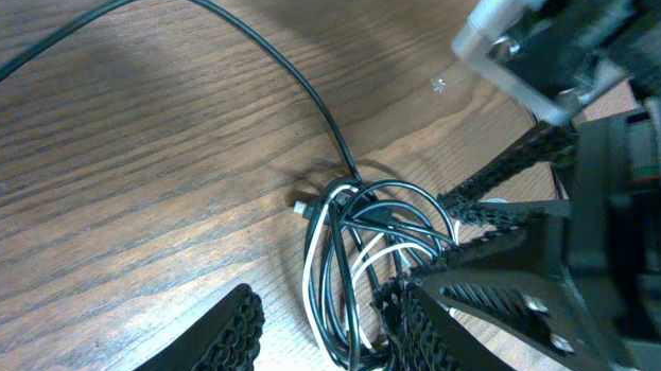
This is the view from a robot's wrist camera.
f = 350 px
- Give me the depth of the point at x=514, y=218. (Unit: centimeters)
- Around 16.5 centimeters.
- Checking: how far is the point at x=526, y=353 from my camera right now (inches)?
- 12.0 inches from the camera.
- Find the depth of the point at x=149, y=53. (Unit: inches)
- The depth is 7.9 inches.
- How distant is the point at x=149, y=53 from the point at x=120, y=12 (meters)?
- Roughly 0.027 meters.
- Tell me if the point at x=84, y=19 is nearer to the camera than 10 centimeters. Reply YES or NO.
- NO
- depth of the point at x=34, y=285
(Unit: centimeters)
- The point at x=34, y=285 sits about 16.1 centimeters away.
